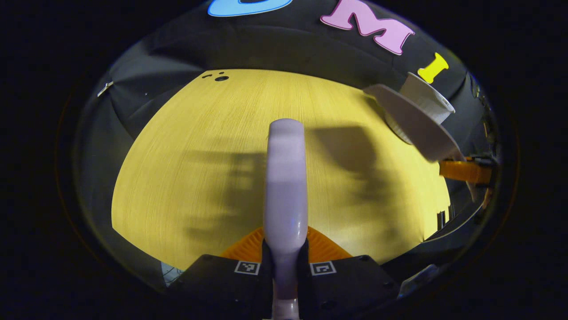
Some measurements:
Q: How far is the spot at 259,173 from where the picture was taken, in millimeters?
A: Somewhere near 248 millimeters.
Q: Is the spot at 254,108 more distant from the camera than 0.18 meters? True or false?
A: True
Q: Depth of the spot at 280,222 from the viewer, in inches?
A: 4.1 inches from the camera.
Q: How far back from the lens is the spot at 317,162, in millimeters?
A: Depth: 279 millimeters.
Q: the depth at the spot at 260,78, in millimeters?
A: About 454 millimeters from the camera.
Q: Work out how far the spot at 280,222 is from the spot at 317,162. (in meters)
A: ~0.196 meters
